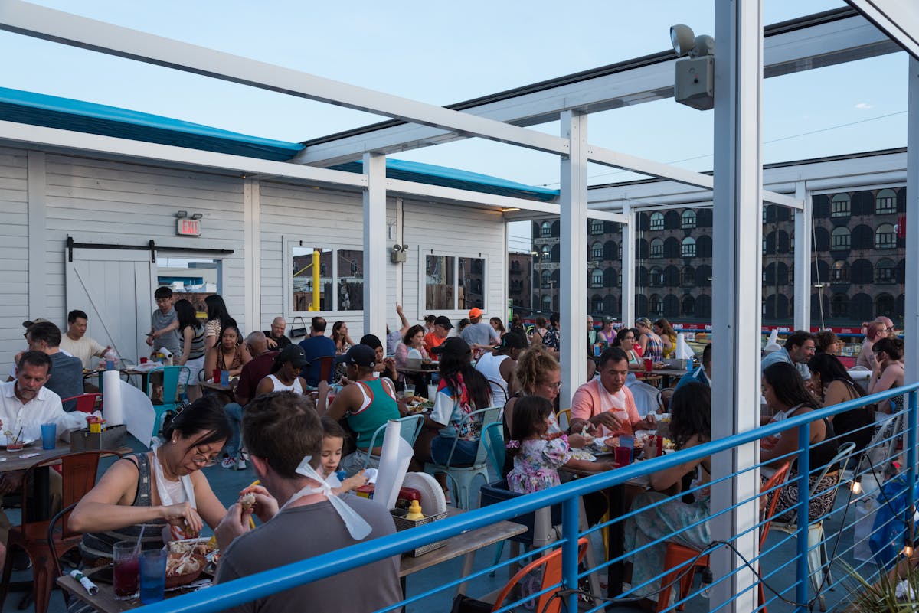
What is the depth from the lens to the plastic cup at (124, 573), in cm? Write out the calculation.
Edge pixels: (126, 541), (125, 599)
True size across the line of sight ≈ 18.7 cm
Apparent size = sqrt((126 - 125)^2 + (599 - 541)^2) = 58 px
Focal length ≈ 720 px
Depth = focal length * true size / apparent size = 720 * 18.7 / 58 = 232.1 cm
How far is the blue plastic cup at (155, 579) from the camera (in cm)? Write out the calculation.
Edge pixels: (153, 549), (153, 603)
True size across the line of sight ≈ 17.1 cm
Apparent size = 603 - 549 = 54 px
Depth = focal length * true size / apparent size = 720 * 17.1 / 54 = 228.0 cm
